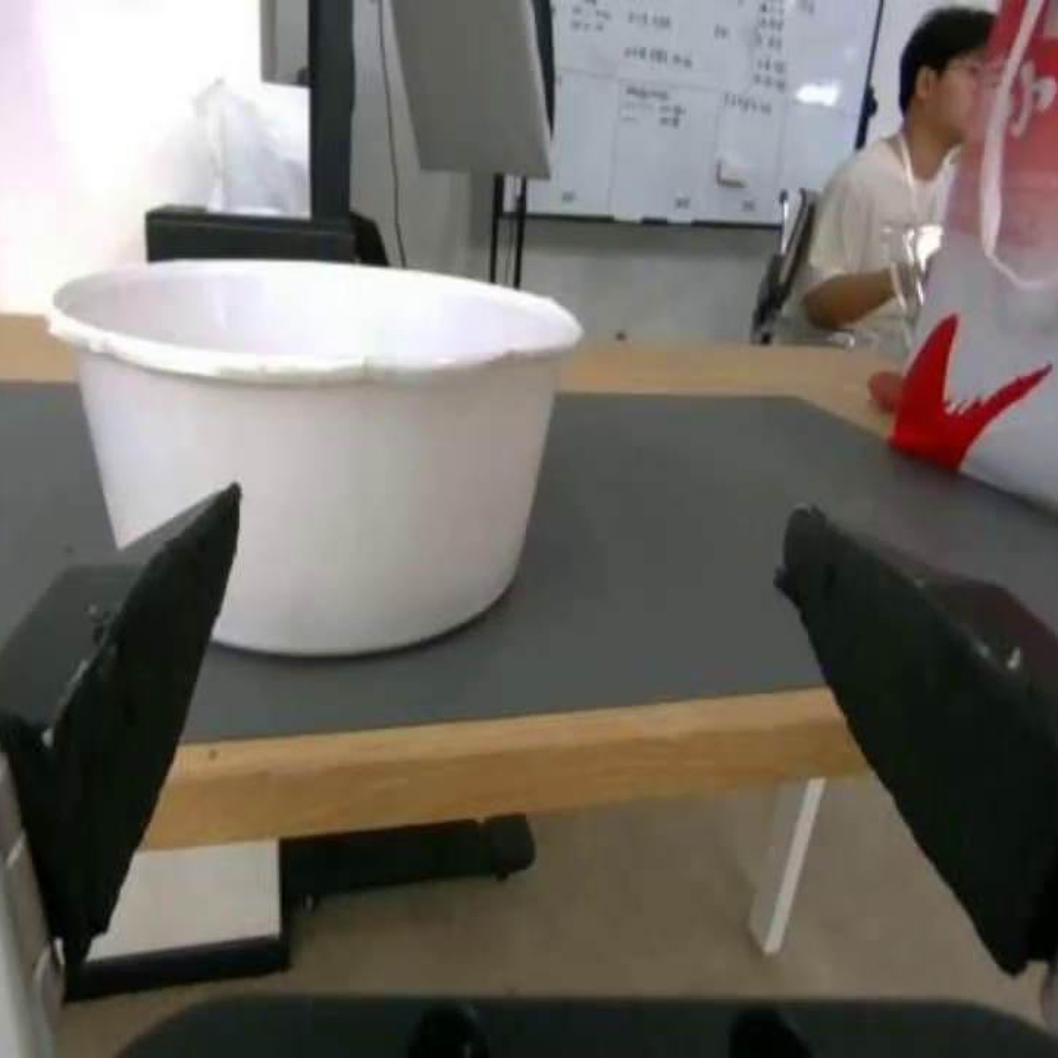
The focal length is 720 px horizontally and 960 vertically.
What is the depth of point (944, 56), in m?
1.938
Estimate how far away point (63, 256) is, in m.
0.791
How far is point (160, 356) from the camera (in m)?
0.238
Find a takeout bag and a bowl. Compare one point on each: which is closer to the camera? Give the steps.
Takeout bag: pixel (1044, 296), depth: about 45.6 cm
Bowl: pixel (324, 472), depth: about 26.1 cm
Compare the depths: 26.1 < 45.6
Answer: bowl
